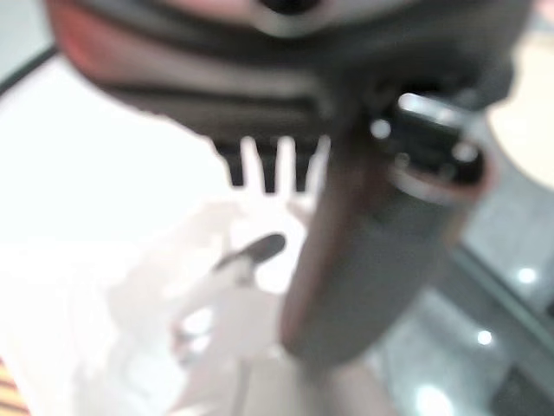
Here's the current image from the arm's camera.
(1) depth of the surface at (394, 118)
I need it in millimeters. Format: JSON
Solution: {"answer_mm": 55}
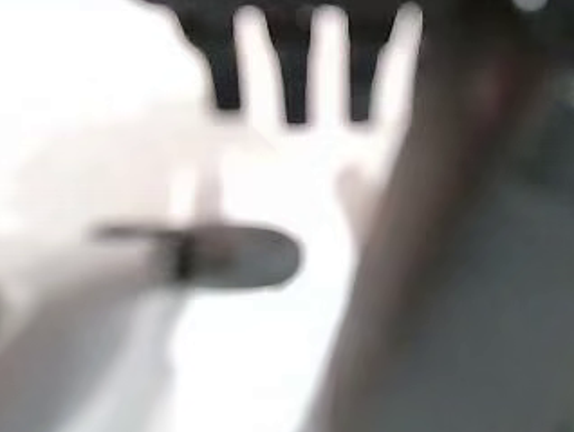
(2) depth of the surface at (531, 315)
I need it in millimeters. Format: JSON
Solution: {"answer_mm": 62}
